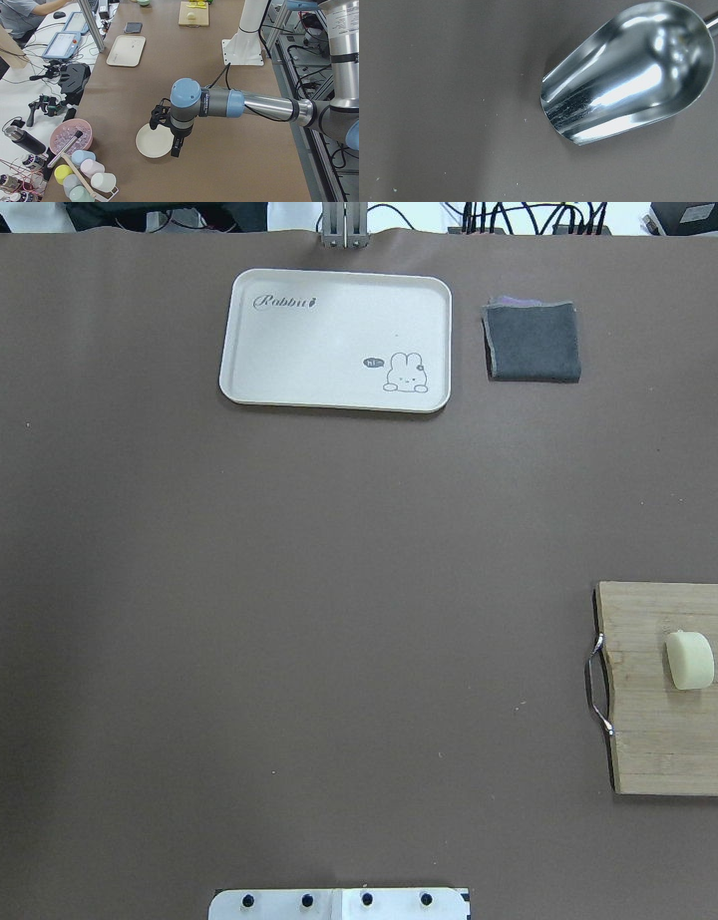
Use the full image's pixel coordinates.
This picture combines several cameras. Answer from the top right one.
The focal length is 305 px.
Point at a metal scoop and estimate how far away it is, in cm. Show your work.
Location: (629, 67)
Endpoints: (631, 7), (667, 117)
Size in pixels = sqrt((667 - 631)^2 + (117 - 7)^2) = 116 px
Actual size: about 10.0 cm
Depth = focal length * actual size / size in pixels = 305 * 10.0 / 116 = 26.3 cm
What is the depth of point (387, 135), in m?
0.29
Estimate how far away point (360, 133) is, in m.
0.29
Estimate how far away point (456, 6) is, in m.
0.28
